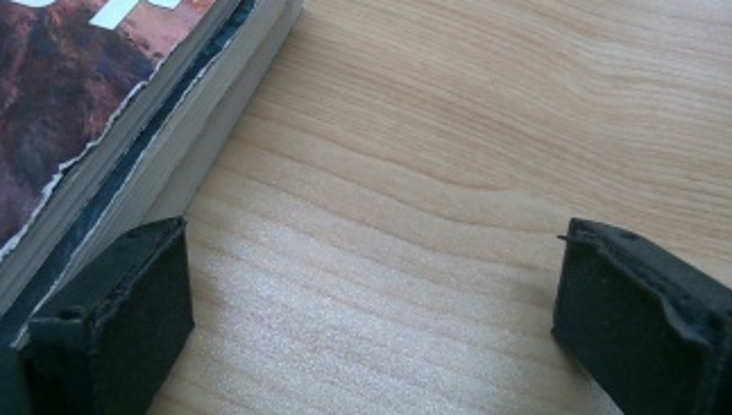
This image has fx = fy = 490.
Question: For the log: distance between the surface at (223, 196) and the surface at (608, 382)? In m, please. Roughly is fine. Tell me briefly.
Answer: Measured in 3D, the distance from the surface at (223, 196) to the surface at (608, 382) is 0.09 m.

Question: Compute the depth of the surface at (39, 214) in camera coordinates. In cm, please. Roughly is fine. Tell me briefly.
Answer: From the viewpoint of this photo, the surface at (39, 214) is 7 cm away.

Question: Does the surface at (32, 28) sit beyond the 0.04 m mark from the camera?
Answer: Yes.

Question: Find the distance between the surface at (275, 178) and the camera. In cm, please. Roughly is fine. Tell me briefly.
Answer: In camera coordinates, the surface at (275, 178) has a depth of 12 cm.

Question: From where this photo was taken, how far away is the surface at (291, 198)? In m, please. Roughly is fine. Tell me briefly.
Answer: The camera sees the surface at (291, 198) at a depth of 0.12 m.

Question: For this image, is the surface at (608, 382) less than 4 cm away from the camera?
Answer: No.

